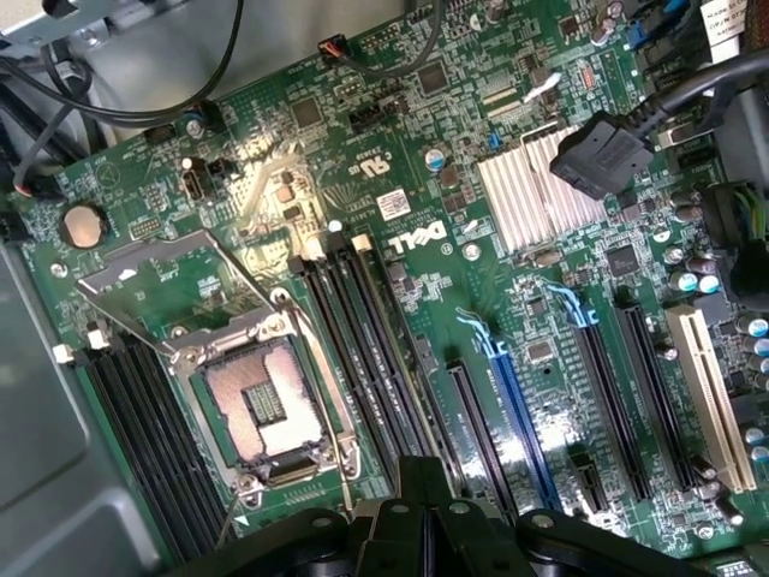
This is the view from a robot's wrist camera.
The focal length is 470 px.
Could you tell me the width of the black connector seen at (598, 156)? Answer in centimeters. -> 2.4 centimeters
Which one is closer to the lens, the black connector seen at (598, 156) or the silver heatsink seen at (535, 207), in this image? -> The black connector
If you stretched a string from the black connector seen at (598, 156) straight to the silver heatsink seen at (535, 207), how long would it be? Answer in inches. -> 2.3 inches
